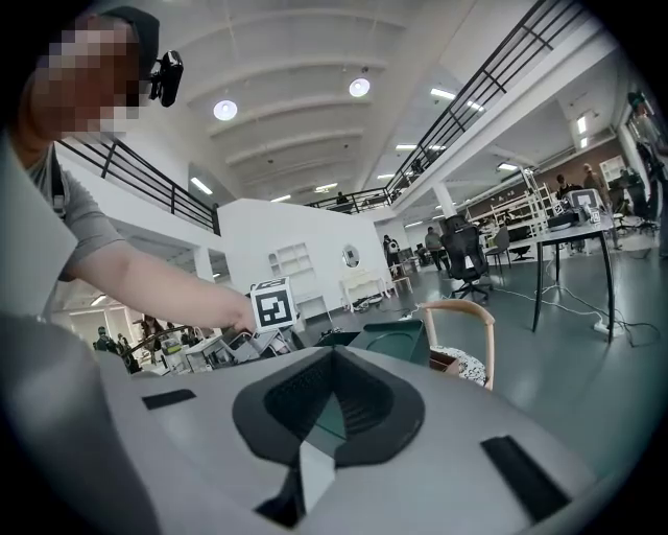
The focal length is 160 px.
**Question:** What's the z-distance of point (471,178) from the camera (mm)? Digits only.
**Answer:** 3501

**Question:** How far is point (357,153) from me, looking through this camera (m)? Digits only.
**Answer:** 6.136

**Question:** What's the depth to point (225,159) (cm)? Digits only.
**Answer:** 430.5

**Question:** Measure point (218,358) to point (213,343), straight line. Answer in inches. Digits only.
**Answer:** 23.6

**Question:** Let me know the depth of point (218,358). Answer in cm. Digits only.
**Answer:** 243.8

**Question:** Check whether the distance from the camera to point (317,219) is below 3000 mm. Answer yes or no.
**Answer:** no

